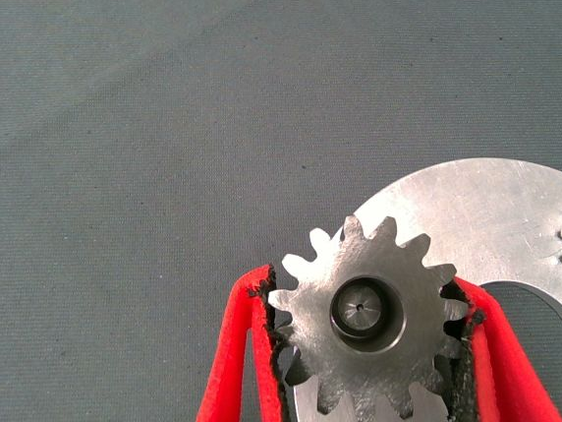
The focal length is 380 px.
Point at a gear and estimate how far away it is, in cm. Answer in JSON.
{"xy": [367, 308], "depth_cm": 8.0}
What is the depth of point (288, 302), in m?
0.075
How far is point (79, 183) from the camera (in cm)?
13.3
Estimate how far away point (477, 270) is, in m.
0.120
